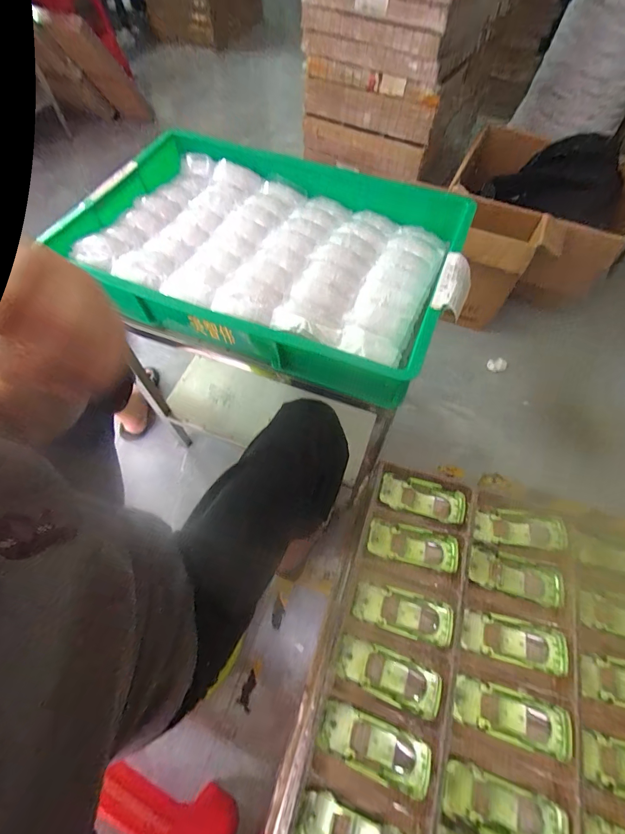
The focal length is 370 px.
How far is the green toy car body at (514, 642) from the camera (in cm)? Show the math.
Edges: (462, 627), (568, 656)
Actual size ≈ 15.2 cm
Apparent size = √((568 − 462)² + (656 − 627)²) = 110 px
Distance from the camera = focal length × actual size / apparent size = 370 × 15.2 / 110 = 51.1 cm
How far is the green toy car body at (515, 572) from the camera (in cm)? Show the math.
Edges: (468, 562), (563, 592)
Actual size ≈ 14.8 cm
Apparent size = √((563 − 468)² + (592 − 562)²) = 100 px
Distance from the camera = focal length × actual size / apparent size = 370 × 14.8 / 100 = 54.8 cm
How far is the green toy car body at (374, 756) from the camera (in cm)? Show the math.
Edges: (322, 722), (430, 776)
Actual size ≈ 14.7 cm
Apparent size = √((430 − 322)² + (776 − 722)²) = 121 px
Distance from the camera = focal length × actual size / apparent size = 370 × 14.7 / 121 = 45.0 cm
